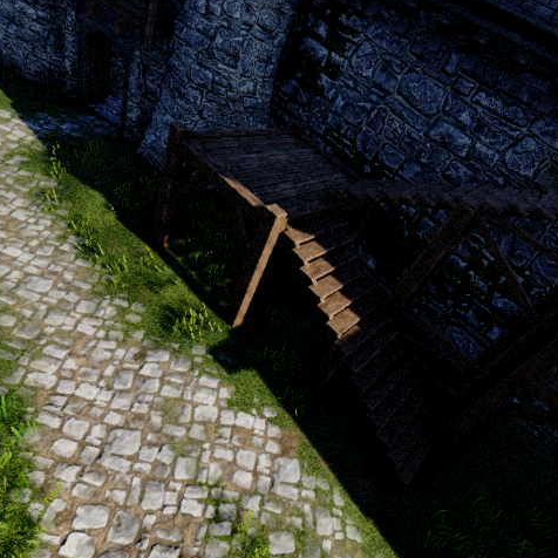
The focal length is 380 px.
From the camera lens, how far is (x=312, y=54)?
11.0 meters

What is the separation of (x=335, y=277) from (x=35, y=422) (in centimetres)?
554

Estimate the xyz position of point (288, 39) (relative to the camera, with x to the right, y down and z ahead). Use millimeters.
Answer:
(348, -7477, 11422)

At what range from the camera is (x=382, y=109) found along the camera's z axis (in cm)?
1011

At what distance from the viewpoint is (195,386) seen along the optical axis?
7385 mm

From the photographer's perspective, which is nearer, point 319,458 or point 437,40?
point 319,458

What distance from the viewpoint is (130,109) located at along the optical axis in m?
13.4

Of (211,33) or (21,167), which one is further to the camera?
(21,167)

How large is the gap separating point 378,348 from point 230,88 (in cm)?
820

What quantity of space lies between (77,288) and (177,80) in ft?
22.4

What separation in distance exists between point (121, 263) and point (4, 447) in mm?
4523

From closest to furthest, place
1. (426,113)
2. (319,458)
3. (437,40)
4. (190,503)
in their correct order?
(190,503)
(319,458)
(437,40)
(426,113)

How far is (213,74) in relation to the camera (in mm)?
10325

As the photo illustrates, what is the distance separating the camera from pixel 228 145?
8.48 metres

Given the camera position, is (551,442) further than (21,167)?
No

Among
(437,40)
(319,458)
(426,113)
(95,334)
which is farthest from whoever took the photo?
(426,113)

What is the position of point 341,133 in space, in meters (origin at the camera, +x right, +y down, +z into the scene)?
(1.96, -4.49, 11.21)

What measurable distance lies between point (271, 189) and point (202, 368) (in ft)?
12.7

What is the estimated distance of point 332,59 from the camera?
10651 mm

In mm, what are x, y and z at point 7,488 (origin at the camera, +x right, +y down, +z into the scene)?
(-3515, 2724, 5348)

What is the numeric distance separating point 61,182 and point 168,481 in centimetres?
852

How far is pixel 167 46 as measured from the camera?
11.7 metres

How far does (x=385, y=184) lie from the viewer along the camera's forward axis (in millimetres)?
8670
